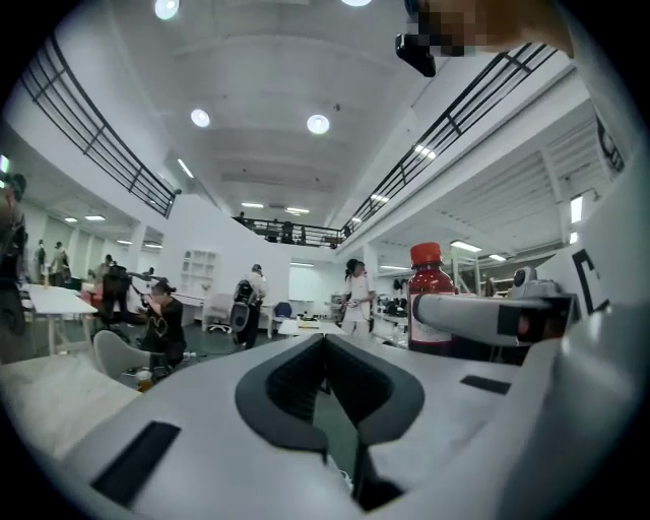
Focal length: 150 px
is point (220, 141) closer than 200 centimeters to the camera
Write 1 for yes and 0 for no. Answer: 0
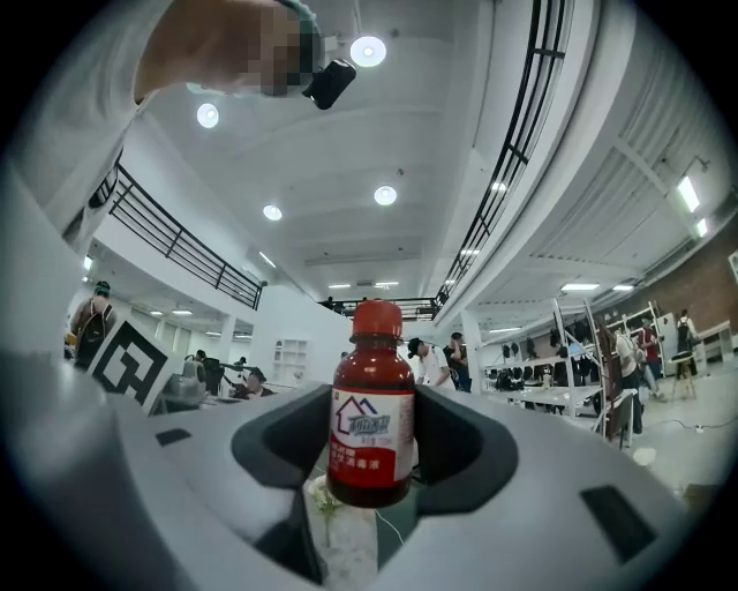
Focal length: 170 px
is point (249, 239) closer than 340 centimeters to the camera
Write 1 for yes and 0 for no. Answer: 0
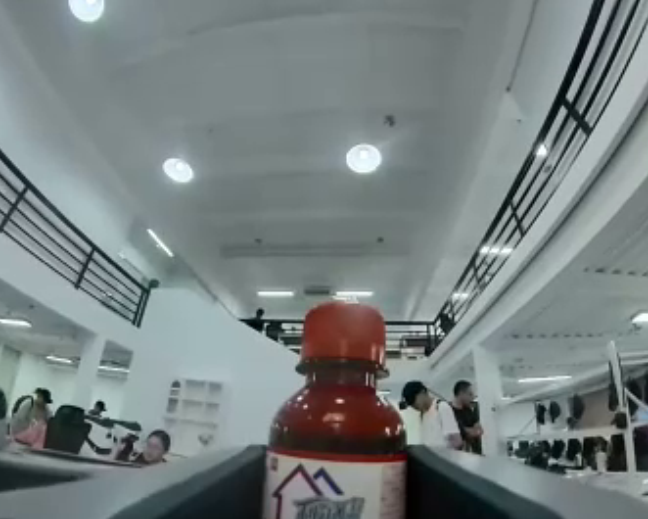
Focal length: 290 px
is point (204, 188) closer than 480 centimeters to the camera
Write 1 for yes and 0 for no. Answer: 0
